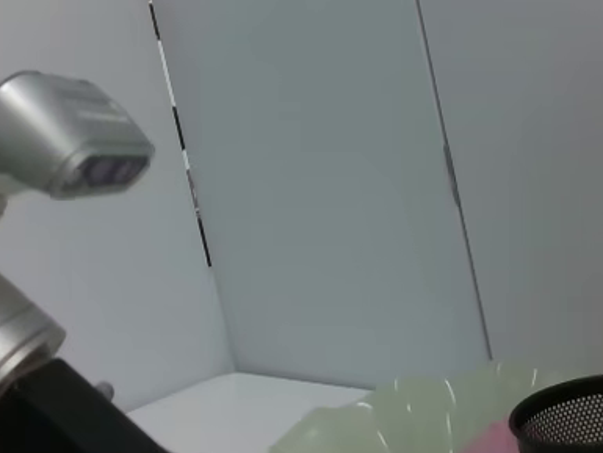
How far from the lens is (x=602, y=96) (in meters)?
0.60

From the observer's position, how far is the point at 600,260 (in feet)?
2.08

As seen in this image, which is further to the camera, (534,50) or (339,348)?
(339,348)

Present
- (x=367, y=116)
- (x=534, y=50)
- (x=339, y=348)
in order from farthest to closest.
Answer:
(x=339, y=348) → (x=367, y=116) → (x=534, y=50)

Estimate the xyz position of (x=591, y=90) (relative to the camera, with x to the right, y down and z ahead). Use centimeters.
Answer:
(18.9, -8.9, 60.5)

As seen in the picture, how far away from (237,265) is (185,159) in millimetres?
131

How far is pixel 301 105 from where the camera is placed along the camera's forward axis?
85.2cm

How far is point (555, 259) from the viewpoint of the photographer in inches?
26.20

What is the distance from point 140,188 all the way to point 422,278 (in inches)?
14.10

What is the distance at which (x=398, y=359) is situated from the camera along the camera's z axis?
2.733 ft

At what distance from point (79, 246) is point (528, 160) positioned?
495mm

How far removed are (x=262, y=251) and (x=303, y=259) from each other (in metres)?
0.07

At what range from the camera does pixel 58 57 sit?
958 millimetres

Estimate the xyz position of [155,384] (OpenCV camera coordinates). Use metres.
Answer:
(-0.151, 0.164, 1.014)

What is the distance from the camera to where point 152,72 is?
1015 mm

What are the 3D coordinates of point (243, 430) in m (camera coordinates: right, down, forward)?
(-0.050, 0.178, 0.849)

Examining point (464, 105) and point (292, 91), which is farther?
point (292, 91)

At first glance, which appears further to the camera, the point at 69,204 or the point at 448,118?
the point at 69,204

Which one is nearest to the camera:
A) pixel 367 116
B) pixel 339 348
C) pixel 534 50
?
pixel 534 50

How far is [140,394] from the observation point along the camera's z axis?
1.00 meters

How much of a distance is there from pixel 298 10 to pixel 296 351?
34.2 centimetres

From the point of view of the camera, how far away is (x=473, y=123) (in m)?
0.69

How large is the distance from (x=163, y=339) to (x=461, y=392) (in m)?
0.45
